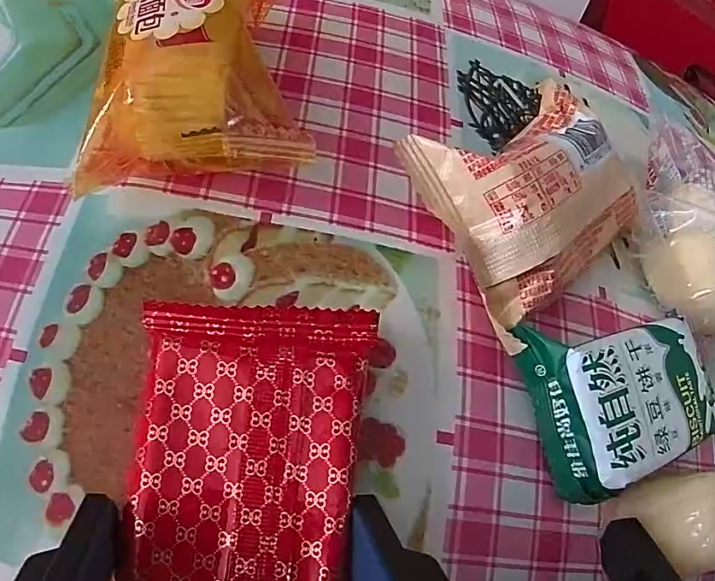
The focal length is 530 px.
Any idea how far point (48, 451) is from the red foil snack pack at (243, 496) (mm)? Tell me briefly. About 52 millimeters apart.
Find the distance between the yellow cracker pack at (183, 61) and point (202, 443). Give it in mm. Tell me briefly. About 98 millimeters, straight-line.
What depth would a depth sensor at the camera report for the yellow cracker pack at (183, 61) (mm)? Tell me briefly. About 125 millimeters from the camera.
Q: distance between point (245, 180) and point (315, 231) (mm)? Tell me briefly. It comes to 28 millimeters.
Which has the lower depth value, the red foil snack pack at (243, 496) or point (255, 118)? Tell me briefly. The red foil snack pack at (243, 496) is closer to the camera.
